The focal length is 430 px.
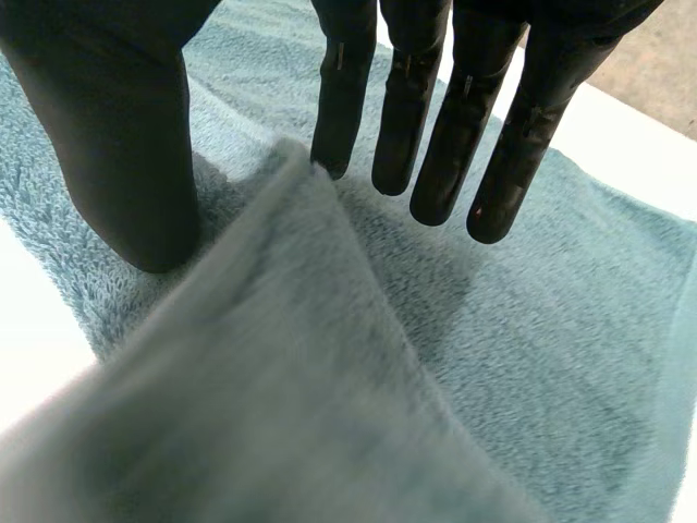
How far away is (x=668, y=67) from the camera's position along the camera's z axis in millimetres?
558

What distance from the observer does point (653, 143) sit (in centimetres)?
49.6

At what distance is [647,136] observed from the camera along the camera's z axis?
50.5cm

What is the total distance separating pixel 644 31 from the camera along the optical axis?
55.2cm

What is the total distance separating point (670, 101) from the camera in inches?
22.55

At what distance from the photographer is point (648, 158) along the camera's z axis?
0.44 metres

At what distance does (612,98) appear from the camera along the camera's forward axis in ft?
1.95

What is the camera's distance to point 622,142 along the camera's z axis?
449 mm

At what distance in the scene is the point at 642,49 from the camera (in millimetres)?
563
